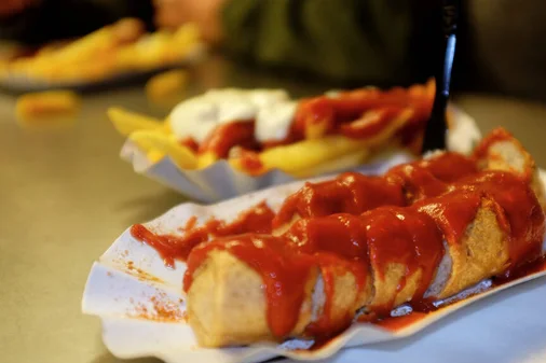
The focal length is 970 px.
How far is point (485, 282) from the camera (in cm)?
32.5
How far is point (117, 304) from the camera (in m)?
0.302
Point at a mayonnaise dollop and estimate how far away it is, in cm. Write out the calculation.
Pixel: (232, 110)
Opposite edges: (169, 116), (296, 109)
Size in pixels = sqrt((296 - 169)^2 + (116 - 109)^2) = 127 px
Actual size ≈ 5.3 cm
Depth = focal length * actual size / size in pixels = 970 * 5.3 / 127 = 40.5 cm
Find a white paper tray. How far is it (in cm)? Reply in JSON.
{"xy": [177, 340], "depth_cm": 29.4}
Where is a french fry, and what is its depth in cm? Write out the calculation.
Pixel: (308, 153)
Opposite edges: (261, 162), (362, 143)
Size in pixels = sqrt((362 - 261)^2 + (162 - 143)^2) = 103 px
Actual size ≈ 4.1 cm
Depth = focal length * actual size / size in pixels = 970 * 4.1 / 103 = 38.6 cm
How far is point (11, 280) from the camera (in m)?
0.348
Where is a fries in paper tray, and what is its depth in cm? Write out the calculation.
Pixel: (280, 136)
Opposite edges: (121, 152), (471, 120)
Size in pixels = sqrt((471 - 121)^2 + (152 - 120)^2) = 351 px
Actual size ≈ 14.5 cm
Depth = focal length * actual size / size in pixels = 970 * 14.5 / 351 = 40.1 cm
